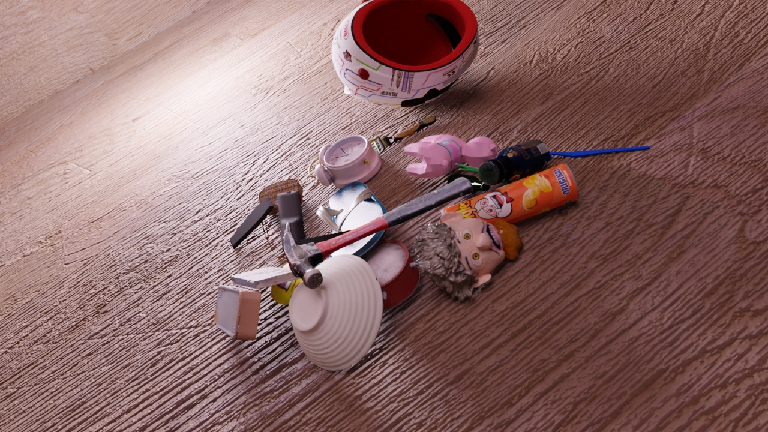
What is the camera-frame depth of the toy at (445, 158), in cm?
101.8
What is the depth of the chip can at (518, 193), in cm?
89.1
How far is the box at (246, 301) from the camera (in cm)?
89.5
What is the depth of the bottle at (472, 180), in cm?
94.7
